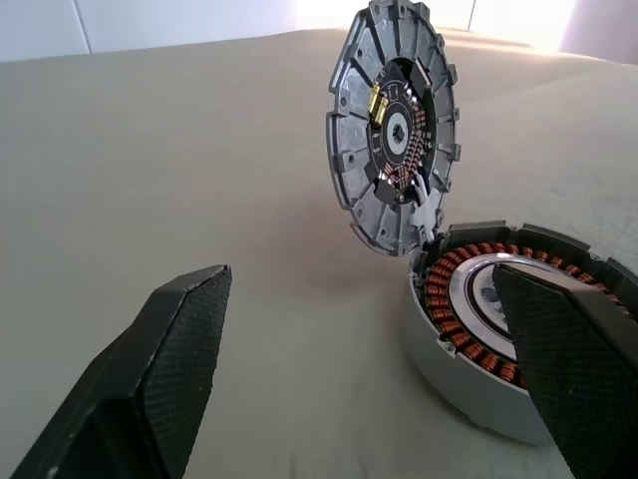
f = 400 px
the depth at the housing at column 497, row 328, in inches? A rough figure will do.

5 inches

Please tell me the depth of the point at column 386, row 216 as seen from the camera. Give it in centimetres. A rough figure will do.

15 centimetres

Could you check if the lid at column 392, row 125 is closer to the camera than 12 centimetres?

No

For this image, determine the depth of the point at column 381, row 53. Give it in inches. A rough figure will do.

6 inches

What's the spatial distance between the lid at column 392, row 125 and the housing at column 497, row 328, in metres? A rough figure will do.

0.09 metres

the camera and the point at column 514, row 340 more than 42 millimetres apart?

Yes

